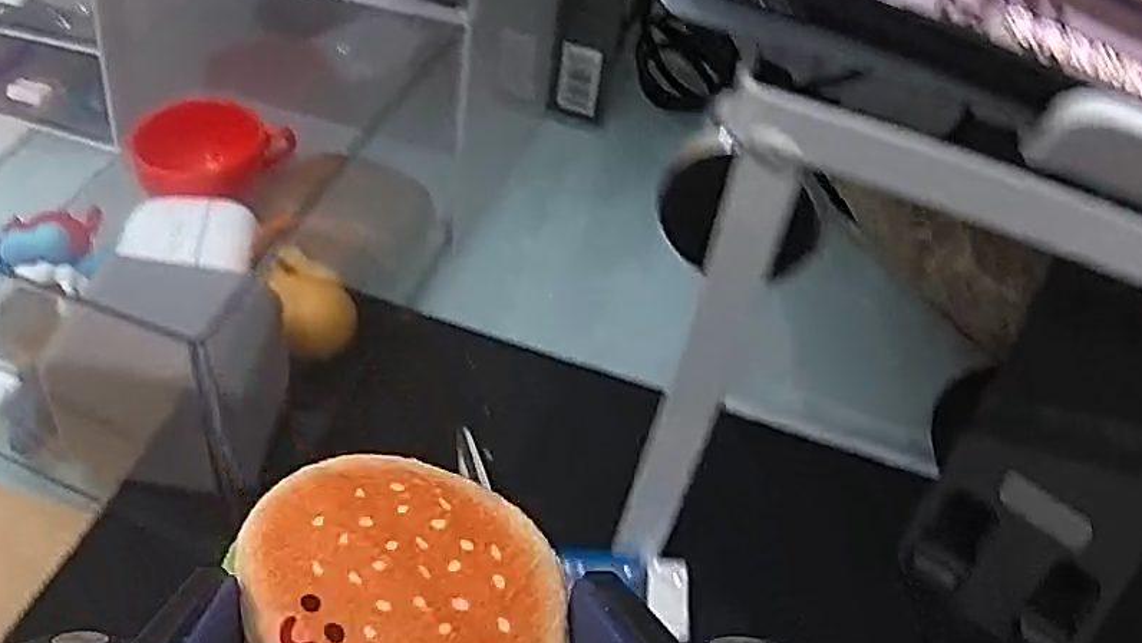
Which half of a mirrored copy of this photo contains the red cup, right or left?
right
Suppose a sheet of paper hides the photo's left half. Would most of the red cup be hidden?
yes
